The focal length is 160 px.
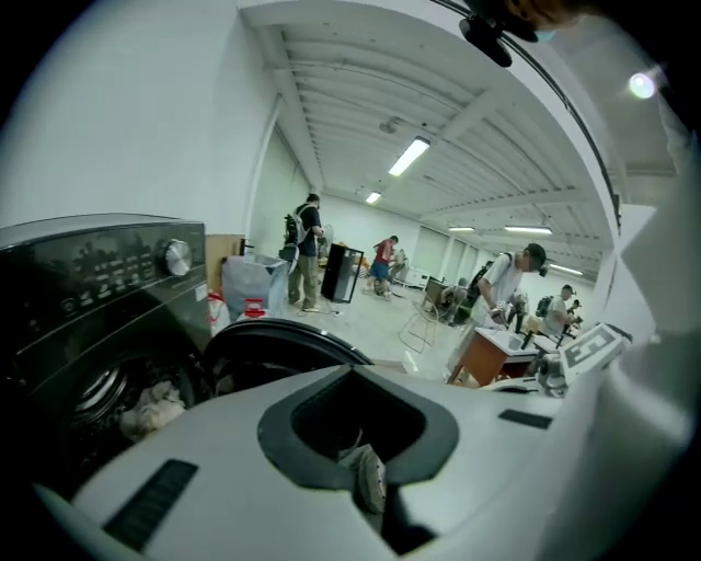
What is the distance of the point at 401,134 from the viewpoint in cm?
195.6

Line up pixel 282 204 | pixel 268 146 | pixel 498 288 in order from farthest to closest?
pixel 282 204, pixel 268 146, pixel 498 288

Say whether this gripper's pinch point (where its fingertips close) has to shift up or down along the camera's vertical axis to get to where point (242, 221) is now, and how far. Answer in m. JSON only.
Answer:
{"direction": "up", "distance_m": 0.735}

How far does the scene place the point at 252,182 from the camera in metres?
1.54

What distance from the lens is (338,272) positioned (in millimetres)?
3107

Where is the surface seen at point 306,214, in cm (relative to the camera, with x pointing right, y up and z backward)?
(-61.6, 98.2, -226.2)

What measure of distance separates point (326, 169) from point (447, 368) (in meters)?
5.13

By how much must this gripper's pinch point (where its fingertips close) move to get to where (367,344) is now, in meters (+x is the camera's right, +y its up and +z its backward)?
(0.239, -0.776, -1.991)

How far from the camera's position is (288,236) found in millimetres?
2349

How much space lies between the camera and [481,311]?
1375 millimetres

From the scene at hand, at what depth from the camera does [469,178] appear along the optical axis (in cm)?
242.8

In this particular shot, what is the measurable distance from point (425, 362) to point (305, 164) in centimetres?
468.0

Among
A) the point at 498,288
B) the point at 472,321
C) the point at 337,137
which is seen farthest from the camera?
the point at 337,137

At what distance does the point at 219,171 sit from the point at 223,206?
32.3cm

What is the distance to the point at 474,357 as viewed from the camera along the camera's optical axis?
1202mm

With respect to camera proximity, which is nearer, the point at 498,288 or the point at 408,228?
the point at 498,288

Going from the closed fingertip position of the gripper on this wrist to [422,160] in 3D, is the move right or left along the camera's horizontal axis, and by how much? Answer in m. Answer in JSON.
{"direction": "right", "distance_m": 1.342}

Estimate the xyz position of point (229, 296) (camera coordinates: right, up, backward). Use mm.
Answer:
(-1171, -142, -1422)

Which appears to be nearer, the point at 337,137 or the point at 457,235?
the point at 337,137

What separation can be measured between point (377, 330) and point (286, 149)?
139.56 inches

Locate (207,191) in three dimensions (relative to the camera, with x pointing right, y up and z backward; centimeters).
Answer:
(-110.6, 71.3, -96.5)

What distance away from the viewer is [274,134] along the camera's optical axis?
183.7cm

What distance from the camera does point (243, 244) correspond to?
1581mm

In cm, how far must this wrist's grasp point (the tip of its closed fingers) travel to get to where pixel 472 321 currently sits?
188.6

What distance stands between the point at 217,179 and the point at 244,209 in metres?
0.58

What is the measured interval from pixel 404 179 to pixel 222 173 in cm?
377.7
